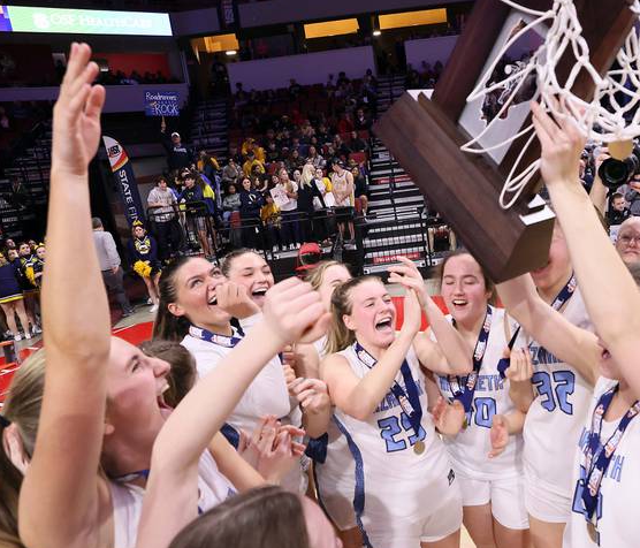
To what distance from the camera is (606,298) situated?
1.09 meters

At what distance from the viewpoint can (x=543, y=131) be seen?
1.10m

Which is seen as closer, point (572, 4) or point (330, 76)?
point (572, 4)

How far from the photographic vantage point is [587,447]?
5.10 ft

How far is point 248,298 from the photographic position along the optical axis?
2.66m

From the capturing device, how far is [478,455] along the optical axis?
238 cm

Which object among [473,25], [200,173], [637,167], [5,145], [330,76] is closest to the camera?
[473,25]

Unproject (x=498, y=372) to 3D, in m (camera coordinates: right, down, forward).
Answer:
(0.76, 0.42, 2.36)

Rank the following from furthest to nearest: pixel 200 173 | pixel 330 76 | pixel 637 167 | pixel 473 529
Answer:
pixel 330 76, pixel 200 173, pixel 473 529, pixel 637 167

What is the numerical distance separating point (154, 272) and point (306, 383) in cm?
902

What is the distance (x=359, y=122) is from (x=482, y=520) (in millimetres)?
14795

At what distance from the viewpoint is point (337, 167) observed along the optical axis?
10.8 meters

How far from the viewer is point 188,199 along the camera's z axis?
11.6 meters

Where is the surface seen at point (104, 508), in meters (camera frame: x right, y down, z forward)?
(-0.47, 0.51, 1.28)

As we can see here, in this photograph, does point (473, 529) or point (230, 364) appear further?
point (473, 529)

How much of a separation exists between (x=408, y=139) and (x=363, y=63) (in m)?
18.6

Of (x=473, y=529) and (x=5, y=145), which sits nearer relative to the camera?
(x=473, y=529)

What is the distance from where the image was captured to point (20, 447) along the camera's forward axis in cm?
129

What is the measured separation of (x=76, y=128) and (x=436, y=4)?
1992 centimetres

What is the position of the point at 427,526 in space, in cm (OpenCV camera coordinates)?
(43, 99, 221)

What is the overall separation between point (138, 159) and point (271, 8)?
6.63m

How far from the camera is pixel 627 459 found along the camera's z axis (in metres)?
1.37

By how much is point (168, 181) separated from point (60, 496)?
13.4 m
